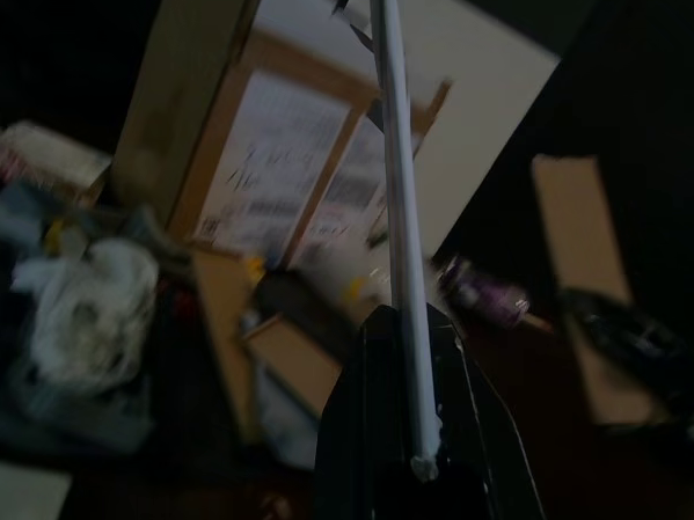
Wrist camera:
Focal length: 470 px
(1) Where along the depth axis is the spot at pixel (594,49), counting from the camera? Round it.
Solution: ~78cm
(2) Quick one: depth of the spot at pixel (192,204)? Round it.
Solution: ~34cm
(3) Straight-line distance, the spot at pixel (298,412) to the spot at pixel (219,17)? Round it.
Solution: ~25cm
